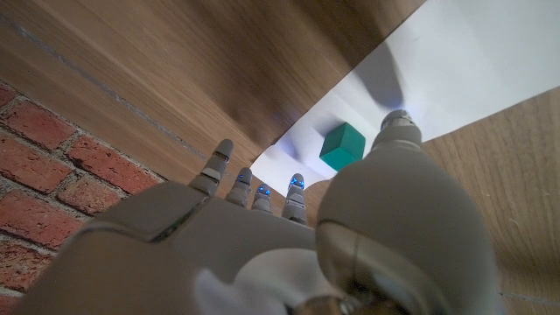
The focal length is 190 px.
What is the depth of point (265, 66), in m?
0.151
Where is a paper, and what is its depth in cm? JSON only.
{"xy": [464, 61], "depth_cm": 10.6}
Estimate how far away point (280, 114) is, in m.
0.185
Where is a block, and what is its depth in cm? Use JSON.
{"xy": [343, 145], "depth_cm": 15.7}
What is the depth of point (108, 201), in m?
0.435
